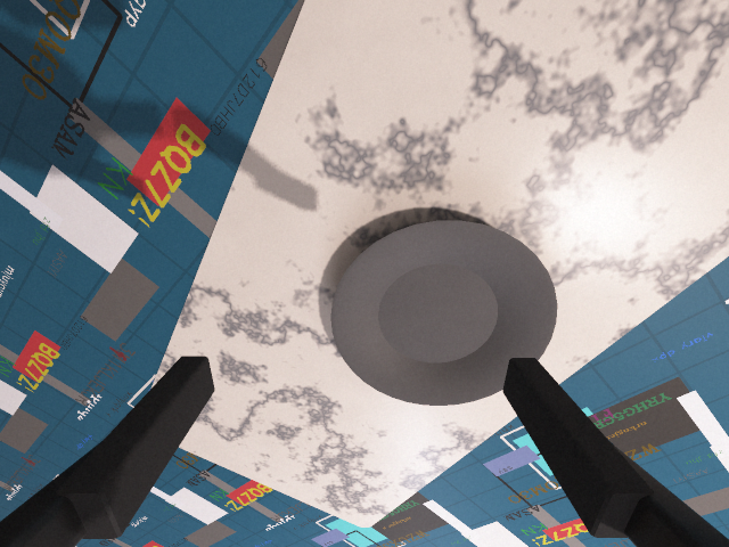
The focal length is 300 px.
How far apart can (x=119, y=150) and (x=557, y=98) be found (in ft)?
0.911

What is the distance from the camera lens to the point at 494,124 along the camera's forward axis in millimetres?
176

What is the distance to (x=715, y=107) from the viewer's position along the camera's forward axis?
0.535ft

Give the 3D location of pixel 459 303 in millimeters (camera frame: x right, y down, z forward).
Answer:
(72, 23, 224)

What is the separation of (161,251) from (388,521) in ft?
1.305

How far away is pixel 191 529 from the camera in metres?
0.420

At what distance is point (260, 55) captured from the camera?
0.564ft

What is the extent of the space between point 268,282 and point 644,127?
0.854 ft

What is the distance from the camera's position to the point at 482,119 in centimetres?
17.5

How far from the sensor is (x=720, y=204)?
18.3cm

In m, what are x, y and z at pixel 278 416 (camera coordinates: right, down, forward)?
(-0.087, 0.145, 0.302)

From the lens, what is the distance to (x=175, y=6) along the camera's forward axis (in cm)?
16.5

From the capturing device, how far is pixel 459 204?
7.76 inches

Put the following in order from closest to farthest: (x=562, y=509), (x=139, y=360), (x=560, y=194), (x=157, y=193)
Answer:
(x=560, y=194)
(x=157, y=193)
(x=139, y=360)
(x=562, y=509)

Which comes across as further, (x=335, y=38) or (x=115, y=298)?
(x=115, y=298)

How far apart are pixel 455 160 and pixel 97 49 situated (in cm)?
22.5

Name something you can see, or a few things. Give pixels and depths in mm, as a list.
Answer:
- plate [442,311]: 228 mm

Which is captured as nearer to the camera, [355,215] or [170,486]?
[355,215]
